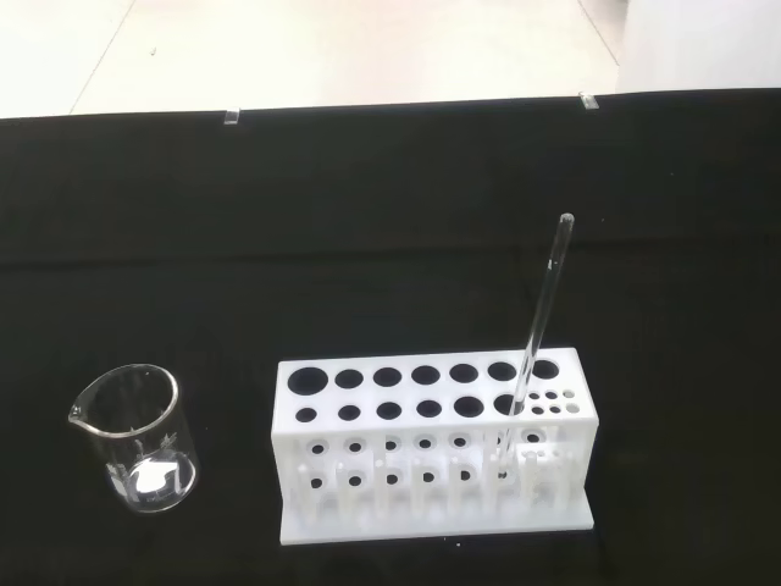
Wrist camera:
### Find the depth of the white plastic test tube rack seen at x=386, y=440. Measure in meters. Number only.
0.531

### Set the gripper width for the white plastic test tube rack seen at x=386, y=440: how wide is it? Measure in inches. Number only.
5.2

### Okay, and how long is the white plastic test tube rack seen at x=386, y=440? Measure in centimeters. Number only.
22.7

